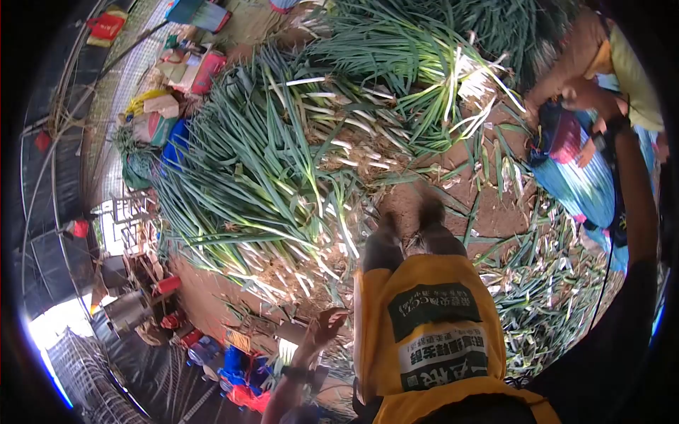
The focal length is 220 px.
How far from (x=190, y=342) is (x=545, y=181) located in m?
3.42

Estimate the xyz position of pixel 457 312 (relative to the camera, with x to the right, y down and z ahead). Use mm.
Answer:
(249, 217, 394)

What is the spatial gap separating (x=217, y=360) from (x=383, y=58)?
3.01m

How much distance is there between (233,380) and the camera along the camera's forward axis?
1.39 m

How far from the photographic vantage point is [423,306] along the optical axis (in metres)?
0.43

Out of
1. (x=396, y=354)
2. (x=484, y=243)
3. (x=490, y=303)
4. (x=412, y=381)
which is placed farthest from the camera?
(x=484, y=243)

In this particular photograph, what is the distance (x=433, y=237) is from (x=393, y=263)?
0.30m

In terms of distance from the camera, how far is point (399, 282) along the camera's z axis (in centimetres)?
55.5

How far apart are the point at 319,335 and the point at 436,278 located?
33.7cm

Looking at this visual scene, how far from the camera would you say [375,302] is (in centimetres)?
52.1

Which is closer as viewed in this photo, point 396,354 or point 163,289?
point 396,354

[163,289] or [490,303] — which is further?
[163,289]

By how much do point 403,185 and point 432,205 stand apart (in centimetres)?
19.7

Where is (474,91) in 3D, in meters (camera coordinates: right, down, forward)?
(0.631, -0.584, 0.785)

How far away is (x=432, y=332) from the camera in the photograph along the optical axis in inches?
13.93

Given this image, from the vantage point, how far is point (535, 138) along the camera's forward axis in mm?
833

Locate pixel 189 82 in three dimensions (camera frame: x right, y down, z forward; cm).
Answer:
(-116.4, -99.0, 111.3)

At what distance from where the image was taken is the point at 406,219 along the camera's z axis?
1.18 metres

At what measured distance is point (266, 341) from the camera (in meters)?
1.69

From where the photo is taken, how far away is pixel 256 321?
1.62 m

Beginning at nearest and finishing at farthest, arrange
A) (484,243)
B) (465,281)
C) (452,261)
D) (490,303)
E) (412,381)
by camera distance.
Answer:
1. (412,381)
2. (490,303)
3. (465,281)
4. (452,261)
5. (484,243)

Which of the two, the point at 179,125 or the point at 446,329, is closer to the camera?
the point at 446,329

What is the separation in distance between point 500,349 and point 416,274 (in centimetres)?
31.8
